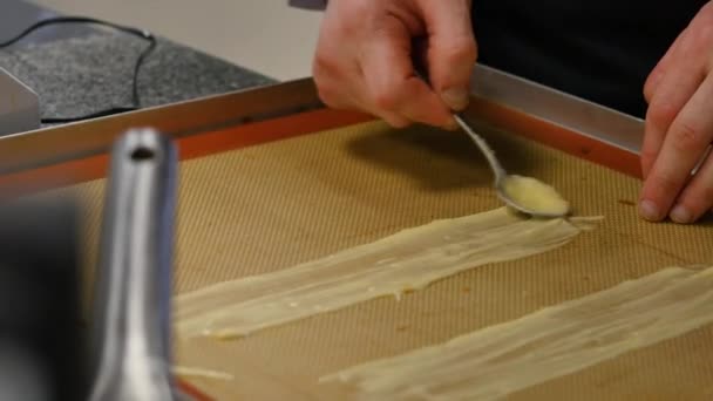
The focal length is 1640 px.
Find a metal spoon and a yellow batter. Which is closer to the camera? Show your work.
Metal spoon: at (504, 175), depth ≈ 95.6 cm
Yellow batter: at (368, 271), depth ≈ 84.5 cm
Comparison: 84.5 < 95.6
Answer: yellow batter
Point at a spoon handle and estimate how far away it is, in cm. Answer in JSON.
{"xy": [483, 148], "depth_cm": 96.7}
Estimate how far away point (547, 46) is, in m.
1.129
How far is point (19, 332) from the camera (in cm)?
51.5
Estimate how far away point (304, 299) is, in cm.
81.9
